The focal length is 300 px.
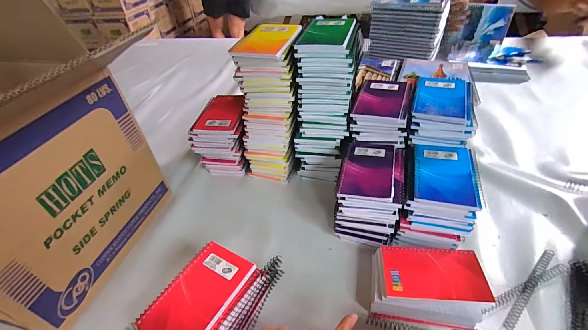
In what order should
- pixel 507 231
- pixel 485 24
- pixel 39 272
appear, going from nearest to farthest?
1. pixel 39 272
2. pixel 507 231
3. pixel 485 24

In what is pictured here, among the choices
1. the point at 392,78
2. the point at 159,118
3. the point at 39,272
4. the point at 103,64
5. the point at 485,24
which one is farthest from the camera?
the point at 485,24

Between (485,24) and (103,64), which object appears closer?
(103,64)

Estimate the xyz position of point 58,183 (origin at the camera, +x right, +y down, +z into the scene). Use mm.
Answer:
(-319, 26, 400)

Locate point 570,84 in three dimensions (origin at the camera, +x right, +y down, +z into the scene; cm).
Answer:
(76.5, -22.3, 81.8)

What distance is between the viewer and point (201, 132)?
571 millimetres

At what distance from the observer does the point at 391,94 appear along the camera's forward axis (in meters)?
0.54

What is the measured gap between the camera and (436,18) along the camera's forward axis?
831mm

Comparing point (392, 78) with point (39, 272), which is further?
point (392, 78)

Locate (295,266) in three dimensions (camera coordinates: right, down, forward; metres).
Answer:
(0.002, 0.165, 0.481)

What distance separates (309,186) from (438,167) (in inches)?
10.02

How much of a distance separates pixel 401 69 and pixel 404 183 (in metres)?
0.40

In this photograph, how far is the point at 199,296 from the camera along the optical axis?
36.4cm

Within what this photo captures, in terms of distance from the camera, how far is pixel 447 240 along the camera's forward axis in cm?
45.5

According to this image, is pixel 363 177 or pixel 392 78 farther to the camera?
pixel 392 78

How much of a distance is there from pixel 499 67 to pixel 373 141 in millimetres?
611

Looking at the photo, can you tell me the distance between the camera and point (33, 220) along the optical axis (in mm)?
374

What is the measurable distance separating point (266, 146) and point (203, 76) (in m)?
0.74

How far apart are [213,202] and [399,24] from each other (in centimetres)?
76.1

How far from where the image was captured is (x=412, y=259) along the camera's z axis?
0.42m

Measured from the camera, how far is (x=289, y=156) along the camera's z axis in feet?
2.01

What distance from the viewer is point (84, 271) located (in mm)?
451

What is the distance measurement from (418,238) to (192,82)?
1.00m
